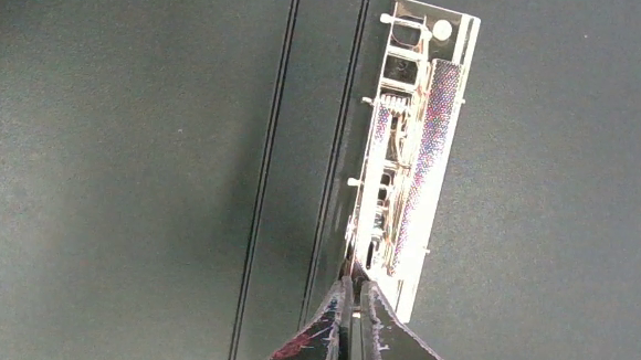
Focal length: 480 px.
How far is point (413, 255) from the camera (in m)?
0.154
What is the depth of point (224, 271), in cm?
14.9
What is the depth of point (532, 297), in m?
0.170
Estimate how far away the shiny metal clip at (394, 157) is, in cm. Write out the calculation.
Physical span ~ 2.5 cm
Endpoints: (365, 151), (444, 168)
Span in the image = sqrt((444 - 365)**2 + (168 - 151)**2) = 81 px
Depth = focal length * physical span / span in the image = 480 * 2.5 / 81 = 14.8 cm
